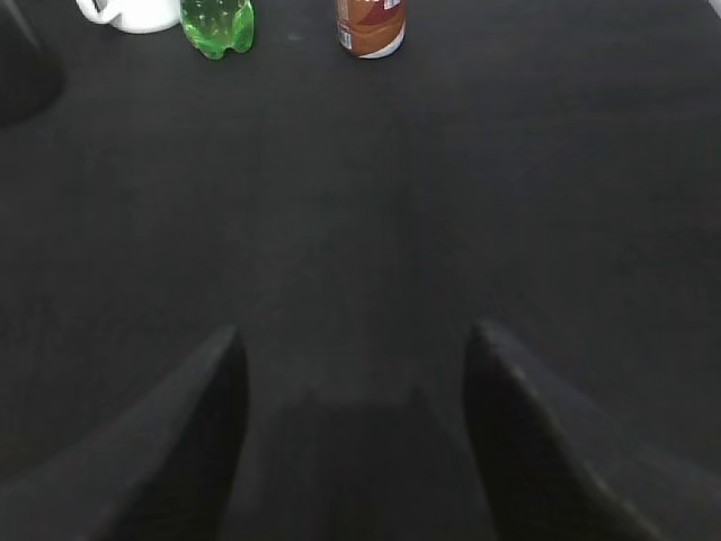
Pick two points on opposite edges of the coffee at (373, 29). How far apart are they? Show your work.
Actual size ≈ 5.3 cm
Endpoints: (337, 29), (404, 29)
Size in pixels = 404 − 337 = 67 px
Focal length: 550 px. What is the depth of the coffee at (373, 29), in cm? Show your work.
Distance from the camera = focal length × actual size / size in pixels = 550 × 5.3 / 67 = 43.5 cm
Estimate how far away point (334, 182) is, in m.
0.374
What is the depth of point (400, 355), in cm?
29.6
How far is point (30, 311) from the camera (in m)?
0.335
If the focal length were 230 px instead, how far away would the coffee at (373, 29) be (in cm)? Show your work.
Distance from the camera = focal length × actual size / size in pixels = 230 × 5.3 / 67 = 18.2 cm
